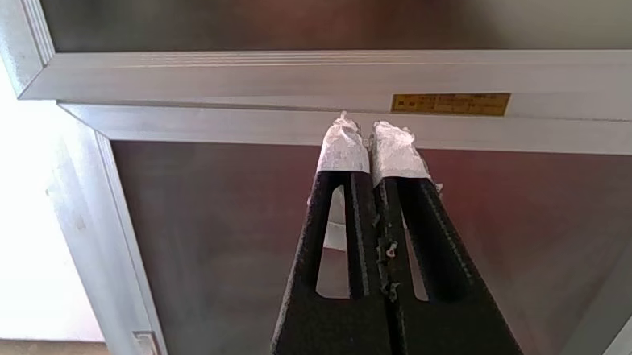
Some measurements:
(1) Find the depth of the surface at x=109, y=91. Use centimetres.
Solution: 38.2 cm.
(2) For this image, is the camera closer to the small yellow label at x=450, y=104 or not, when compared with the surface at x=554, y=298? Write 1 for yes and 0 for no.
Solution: 1
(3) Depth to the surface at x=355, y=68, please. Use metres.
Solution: 0.365 m.
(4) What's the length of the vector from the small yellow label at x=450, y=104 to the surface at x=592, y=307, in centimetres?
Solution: 33.6 cm.
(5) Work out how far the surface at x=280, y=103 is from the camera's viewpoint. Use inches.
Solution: 15.2 in.
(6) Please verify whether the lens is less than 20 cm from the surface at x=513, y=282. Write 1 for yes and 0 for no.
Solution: 0
